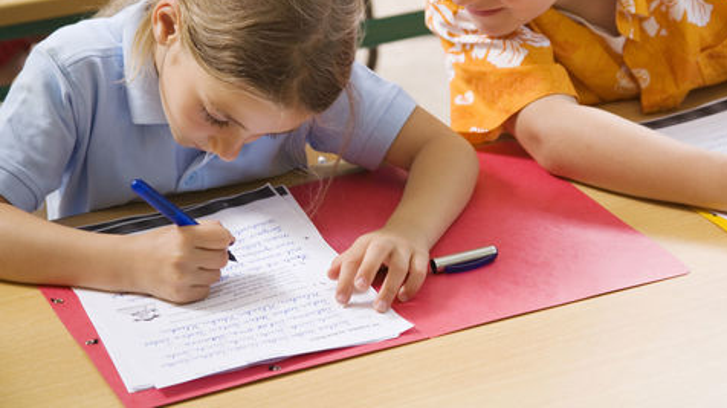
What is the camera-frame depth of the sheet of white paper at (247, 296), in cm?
188.7
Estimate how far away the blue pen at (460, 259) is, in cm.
197.5
